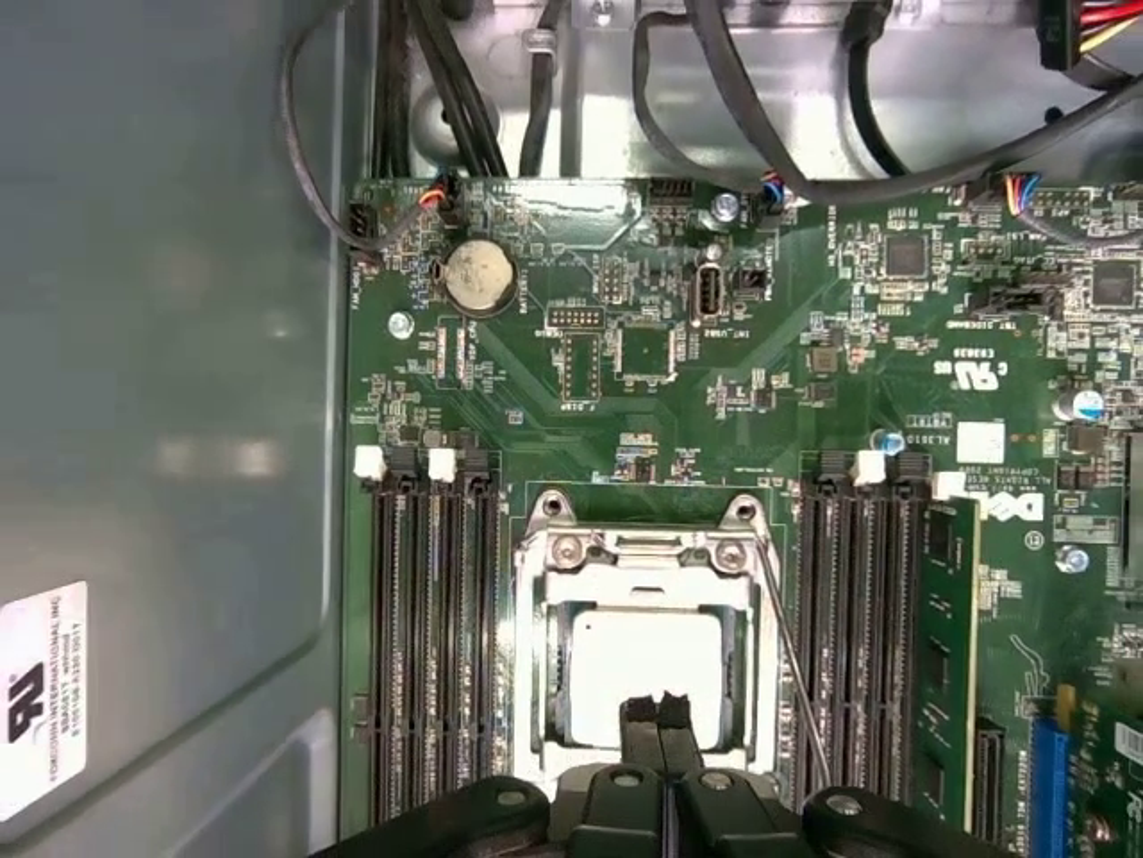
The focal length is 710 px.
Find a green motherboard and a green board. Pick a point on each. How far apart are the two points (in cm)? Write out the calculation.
Green motherboard: pixel (649, 353), depth ≈ 20.6 cm
Green board: pixel (593, 392), depth ≈ 20.6 cm
Offset in the image plane ≈ 2.0 cm
Depth offset = 20.6 − 20.6 = 0.0 cm
Straight-line distance = √(offset in the image plane² + depth offset²) = √(2.0² + 0.0²) = 2.0 cm
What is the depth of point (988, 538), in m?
0.201
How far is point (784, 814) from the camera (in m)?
0.103
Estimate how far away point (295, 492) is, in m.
0.186
